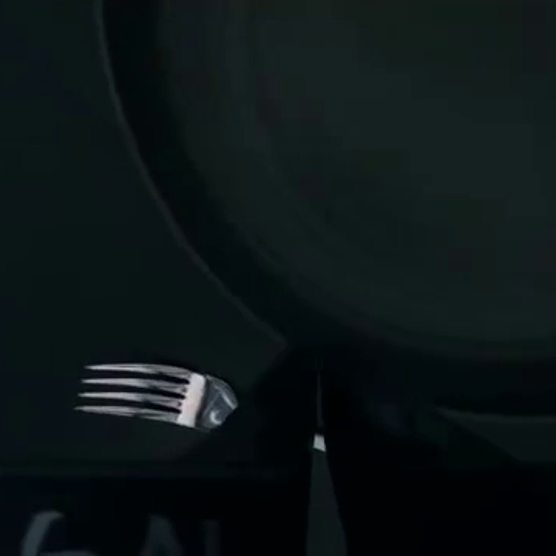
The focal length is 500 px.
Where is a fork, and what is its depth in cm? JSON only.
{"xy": [152, 393], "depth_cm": 19.2}
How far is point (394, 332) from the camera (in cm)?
17.4
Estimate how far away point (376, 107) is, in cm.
17.1
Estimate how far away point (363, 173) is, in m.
0.174
